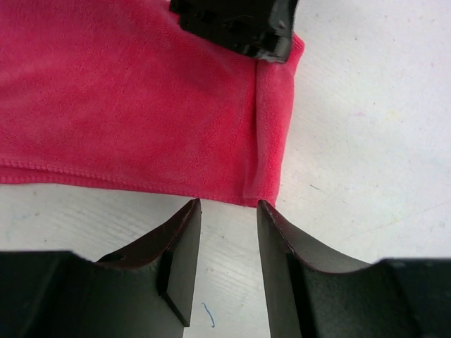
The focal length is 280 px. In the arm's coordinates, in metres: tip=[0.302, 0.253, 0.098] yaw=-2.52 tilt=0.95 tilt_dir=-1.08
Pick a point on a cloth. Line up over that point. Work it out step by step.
Cloth: pixel (118, 100)
Going straight down, the gripper lands at: (212, 201)
Error right in the picture ≈ -0.074 m
Error up in the picture ≈ 0.077 m
Picture right, in the arm's axes = (cos(yaw), sin(yaw)) = (cos(-2.52), sin(-2.52)) = (-0.813, -0.582)
Picture up, in the arm's axes = (-sin(yaw), cos(yaw)) = (0.582, -0.813)
Move = error right * picture right + error up * picture up = -0.074 * (-0.813, -0.582) + 0.077 * (0.582, -0.813) = (0.105, -0.020) m
Goal = tip + move = (0.302, 0.253) + (0.105, -0.020) = (0.407, 0.233) m
Distance to move = sqrt(0.105^2 + (-0.020)^2) = 0.107 m
Already lined up (within 0.02 m)? 0.107 >= 0.02, so no
